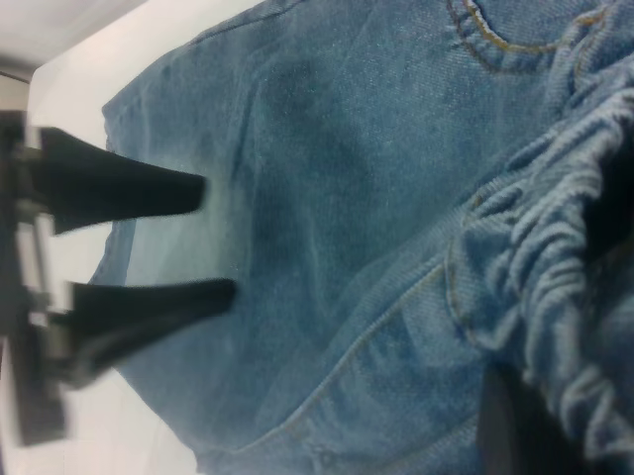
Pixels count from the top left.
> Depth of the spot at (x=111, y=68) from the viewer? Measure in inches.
22.9 in.
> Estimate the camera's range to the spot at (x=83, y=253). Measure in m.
0.590 m.
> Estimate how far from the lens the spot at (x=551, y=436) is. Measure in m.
0.097 m.
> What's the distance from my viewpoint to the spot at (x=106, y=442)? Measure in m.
0.507 m.
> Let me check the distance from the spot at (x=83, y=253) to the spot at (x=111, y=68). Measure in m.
0.181 m.
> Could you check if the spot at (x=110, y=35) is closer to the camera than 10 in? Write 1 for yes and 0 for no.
0
